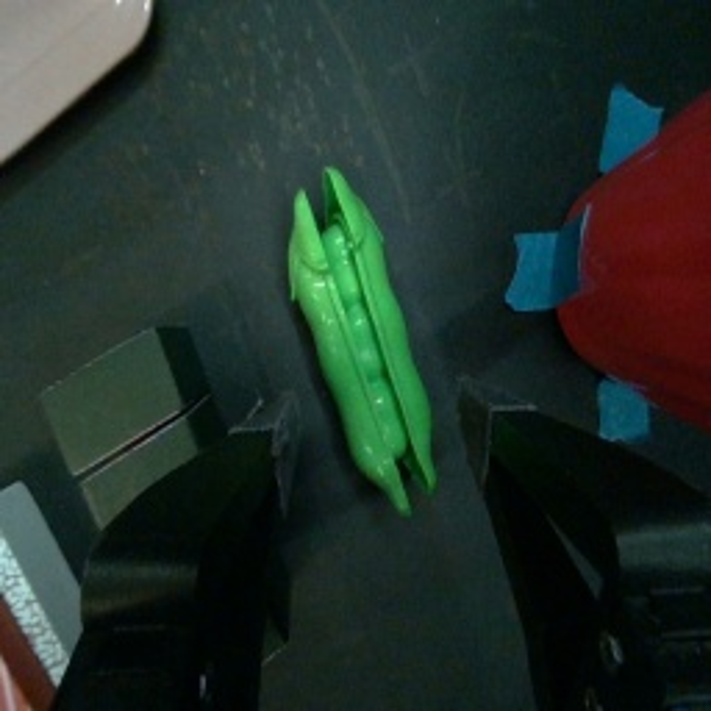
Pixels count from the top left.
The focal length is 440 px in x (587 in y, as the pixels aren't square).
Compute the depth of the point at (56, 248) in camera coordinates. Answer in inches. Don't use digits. Six inches
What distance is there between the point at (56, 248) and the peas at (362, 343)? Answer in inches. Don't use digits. Four inches
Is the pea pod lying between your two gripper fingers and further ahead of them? Yes, it is.
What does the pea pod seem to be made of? It seems to be made of shiny green plastic.
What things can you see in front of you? I see a green toy pea pod, a red object with blue tape, dark blocks, and part of a pale tray-like object on a dark surface.
